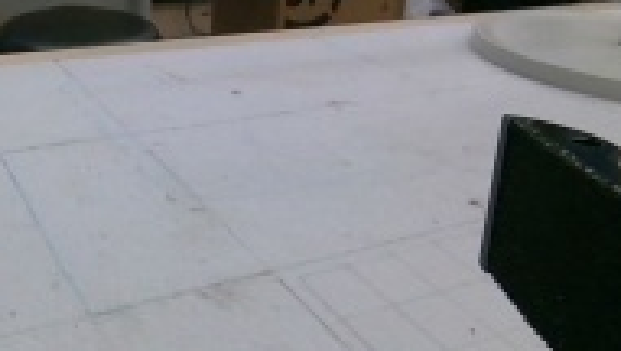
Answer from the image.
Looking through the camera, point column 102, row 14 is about 136.9cm away.
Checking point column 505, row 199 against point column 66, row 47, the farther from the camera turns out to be point column 66, row 47.
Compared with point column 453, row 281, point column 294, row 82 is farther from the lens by 17.5cm.
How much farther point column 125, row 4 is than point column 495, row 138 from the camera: 170.8cm.
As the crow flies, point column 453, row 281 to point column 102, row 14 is 126.0cm.
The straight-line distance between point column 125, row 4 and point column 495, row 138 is 189.9cm.
